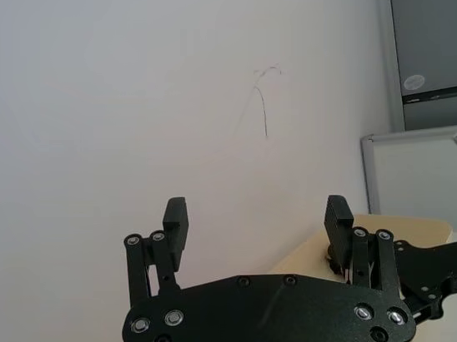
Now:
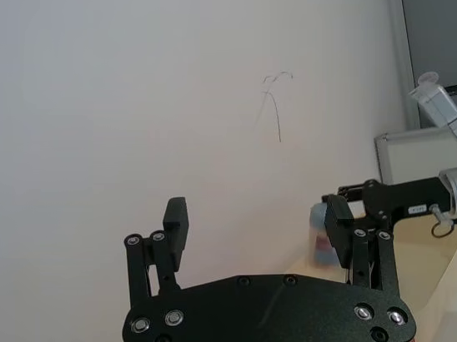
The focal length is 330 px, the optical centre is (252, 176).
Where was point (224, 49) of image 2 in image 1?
[212, 38]
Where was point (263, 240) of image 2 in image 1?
[246, 239]
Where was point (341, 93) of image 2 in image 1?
[329, 91]
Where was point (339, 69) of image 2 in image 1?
[328, 67]
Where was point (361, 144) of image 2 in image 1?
[347, 144]
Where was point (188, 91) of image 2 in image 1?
[172, 80]
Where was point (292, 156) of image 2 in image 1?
[278, 154]
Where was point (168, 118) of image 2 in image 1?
[149, 108]
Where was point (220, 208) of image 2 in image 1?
[203, 205]
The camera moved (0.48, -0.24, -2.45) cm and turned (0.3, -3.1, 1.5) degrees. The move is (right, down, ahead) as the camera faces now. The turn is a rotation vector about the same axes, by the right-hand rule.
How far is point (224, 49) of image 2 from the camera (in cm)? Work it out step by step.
In image 1: (212, 38)
Lens distortion: small
Without the rotation = (212, 38) rotated by (-0.3, 3.1, -1.5) degrees = (227, 42)
Shift in y = 42 - 49 = -7 px, too small to triangulate
Depth ≈ 59.7 cm
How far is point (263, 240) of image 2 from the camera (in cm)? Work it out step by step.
In image 1: (246, 239)
Lens distortion: small
Without the rotation = (246, 239) rotated by (-0.3, 3.1, -1.5) degrees = (266, 241)
Shift in x = 266 - 263 = 3 px, too small to triangulate
Depth ≈ 67.7 cm
